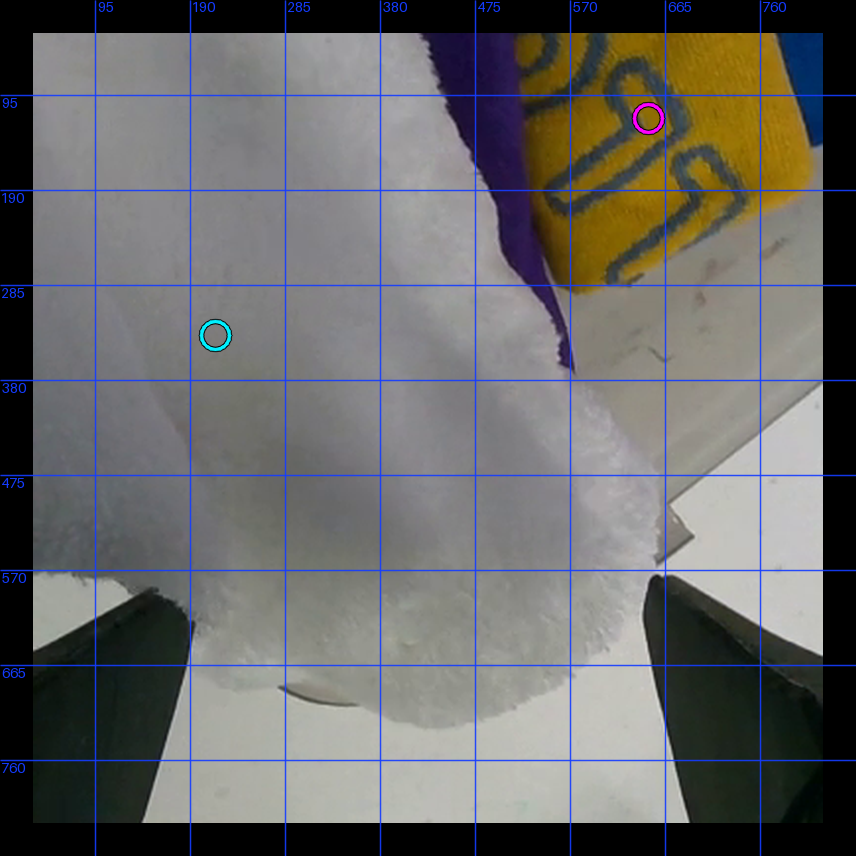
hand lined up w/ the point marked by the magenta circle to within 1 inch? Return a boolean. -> False
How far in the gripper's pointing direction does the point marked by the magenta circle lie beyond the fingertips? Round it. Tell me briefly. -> Estimated 5 inches.
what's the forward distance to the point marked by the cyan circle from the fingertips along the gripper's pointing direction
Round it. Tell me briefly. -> Roughly 1 inch ahead of the tips.
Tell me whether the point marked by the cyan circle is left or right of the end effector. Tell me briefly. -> Left, no doubt.
